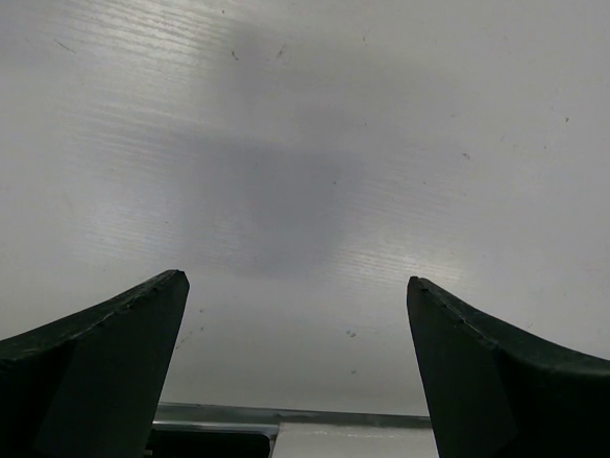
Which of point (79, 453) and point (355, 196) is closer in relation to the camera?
point (79, 453)

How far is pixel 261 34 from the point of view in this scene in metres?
0.235

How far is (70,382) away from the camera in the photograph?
80mm

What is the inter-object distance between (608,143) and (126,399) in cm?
34.8

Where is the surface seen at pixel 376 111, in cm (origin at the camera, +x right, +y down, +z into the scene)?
(4.6, -7.5, 26.1)

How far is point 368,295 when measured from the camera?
31.4 cm

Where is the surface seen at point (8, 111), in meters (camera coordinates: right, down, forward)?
(-0.165, -0.065, 0.229)

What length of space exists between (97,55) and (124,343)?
0.614ft

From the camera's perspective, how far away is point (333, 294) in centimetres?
30.8

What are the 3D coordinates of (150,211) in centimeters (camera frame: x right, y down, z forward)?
(-9.8, -1.1, 26.3)

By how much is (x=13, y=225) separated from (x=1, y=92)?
0.079m

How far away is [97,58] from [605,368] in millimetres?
257

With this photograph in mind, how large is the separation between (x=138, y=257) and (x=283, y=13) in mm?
176

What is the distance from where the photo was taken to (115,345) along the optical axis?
98 millimetres

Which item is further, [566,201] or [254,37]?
[566,201]

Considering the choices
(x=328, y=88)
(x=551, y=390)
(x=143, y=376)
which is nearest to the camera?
(x=551, y=390)

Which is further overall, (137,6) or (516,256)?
(516,256)

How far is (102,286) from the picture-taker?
277 millimetres

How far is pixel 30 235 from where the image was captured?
10.09 inches

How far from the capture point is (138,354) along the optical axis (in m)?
0.111

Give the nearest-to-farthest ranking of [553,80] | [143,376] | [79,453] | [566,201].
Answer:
[79,453] → [143,376] → [553,80] → [566,201]

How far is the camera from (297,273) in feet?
0.974

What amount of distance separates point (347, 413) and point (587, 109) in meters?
0.306
